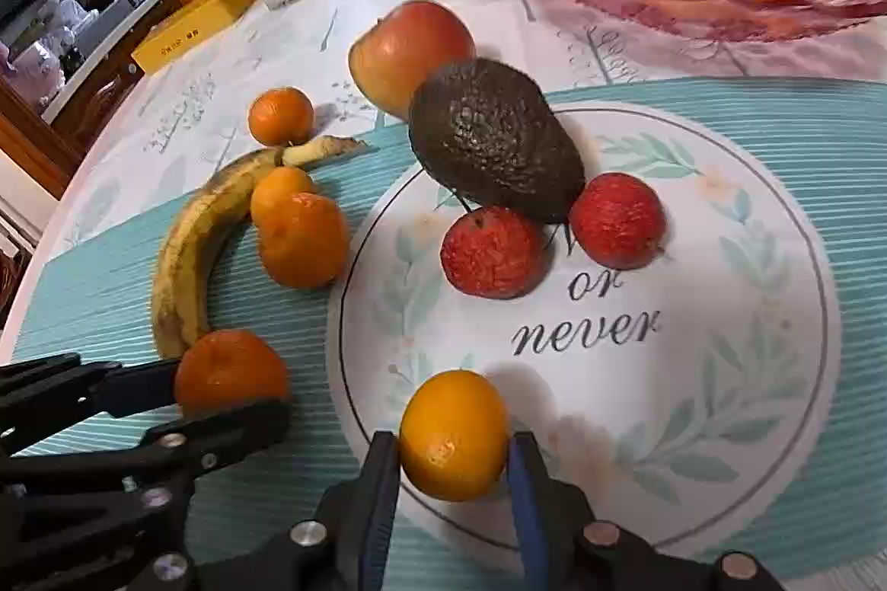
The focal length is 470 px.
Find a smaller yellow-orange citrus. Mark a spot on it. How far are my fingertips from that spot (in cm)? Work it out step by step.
Where the fingertips would meet: at (456, 451), depth ≈ 12.9 cm
Smaller yellow-orange citrus: at (452, 426), depth ≈ 11.3 cm
Forward = object depth − fingertip depth = 11.3 − 12.9 = -1.6 cm
Right of the fingertips ≈ -0.1 cm
Down from the fingertips ≈ -1.1 cm
Straight-line distance = √(forward² + right² + down²) = √((-1.6)² + (-0.1)² + (-1.1)²) = 1.9 cm
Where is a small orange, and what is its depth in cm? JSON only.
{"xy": [304, 234], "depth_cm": 17.5}
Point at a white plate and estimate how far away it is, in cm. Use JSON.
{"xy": [672, 388], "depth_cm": 13.9}
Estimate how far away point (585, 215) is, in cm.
14.8
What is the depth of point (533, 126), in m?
0.151
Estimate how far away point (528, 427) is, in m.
0.148
